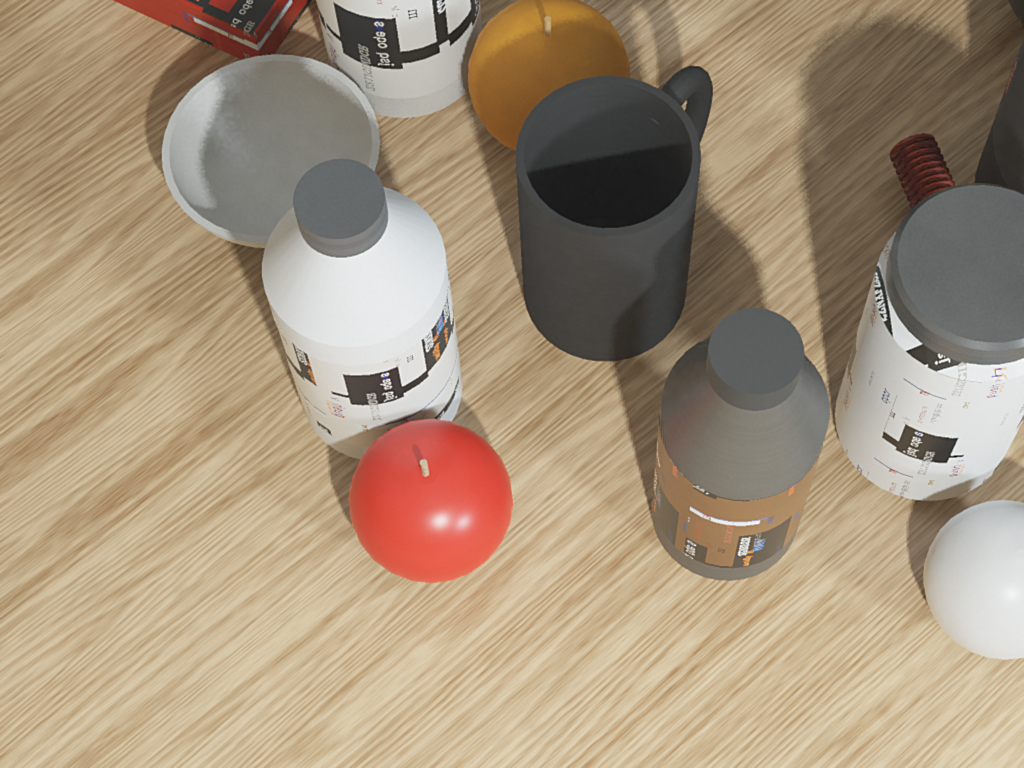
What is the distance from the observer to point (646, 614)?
0.724m

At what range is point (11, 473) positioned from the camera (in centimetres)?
75.6

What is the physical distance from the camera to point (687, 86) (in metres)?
0.714

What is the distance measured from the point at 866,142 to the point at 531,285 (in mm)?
164

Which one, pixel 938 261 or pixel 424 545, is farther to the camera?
pixel 424 545

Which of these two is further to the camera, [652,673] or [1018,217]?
[652,673]

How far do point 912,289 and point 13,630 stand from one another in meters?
0.356

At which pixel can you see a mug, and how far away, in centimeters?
(610, 181), 76.2 centimeters

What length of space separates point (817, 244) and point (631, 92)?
0.127 metres

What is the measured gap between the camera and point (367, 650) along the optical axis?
28.41 inches

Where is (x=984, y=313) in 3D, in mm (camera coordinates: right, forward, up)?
(151, 621, 23)

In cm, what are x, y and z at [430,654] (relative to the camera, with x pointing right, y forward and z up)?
(-3.0, 72.0, -10.1)

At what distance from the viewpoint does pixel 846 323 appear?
2.528 feet

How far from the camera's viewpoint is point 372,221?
0.625m

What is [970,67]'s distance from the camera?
81.8 centimetres

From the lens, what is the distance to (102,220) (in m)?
0.801

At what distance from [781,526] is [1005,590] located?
0.262ft

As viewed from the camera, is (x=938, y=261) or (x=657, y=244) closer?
(x=938, y=261)
